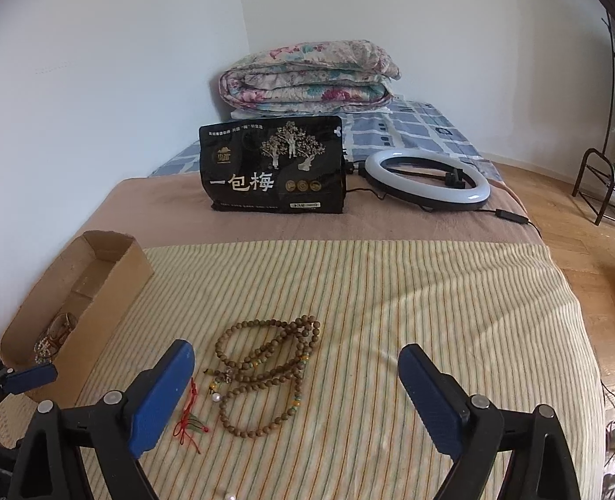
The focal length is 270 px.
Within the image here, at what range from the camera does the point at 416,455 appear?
0.513 feet

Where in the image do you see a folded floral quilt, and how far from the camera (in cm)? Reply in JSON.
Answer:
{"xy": [309, 78], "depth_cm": 93.4}

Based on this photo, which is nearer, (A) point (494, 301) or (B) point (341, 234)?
(A) point (494, 301)

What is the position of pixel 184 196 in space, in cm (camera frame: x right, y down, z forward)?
(-25.6, -11.4, 51.8)

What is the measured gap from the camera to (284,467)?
0.16 metres

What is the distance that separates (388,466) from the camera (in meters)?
0.15

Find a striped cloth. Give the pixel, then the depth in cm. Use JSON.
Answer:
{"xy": [379, 313], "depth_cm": 26.3}

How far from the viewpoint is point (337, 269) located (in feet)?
1.04

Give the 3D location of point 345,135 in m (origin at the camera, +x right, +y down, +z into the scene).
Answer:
(0.120, -0.350, 0.771)

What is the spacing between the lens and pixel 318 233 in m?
0.38

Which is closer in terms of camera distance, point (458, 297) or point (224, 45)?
point (458, 297)

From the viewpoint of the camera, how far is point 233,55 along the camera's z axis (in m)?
1.10

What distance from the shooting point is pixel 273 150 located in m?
0.39

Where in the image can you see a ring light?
(427, 181)

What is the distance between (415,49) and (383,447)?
64.38 inches

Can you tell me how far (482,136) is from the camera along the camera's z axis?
130.0cm

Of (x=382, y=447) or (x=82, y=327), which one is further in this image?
(x=82, y=327)

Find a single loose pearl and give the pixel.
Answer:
(230, 498)

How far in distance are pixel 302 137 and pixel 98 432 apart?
0.39 m

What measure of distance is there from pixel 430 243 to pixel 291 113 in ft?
3.04

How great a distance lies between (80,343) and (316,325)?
26.4 cm
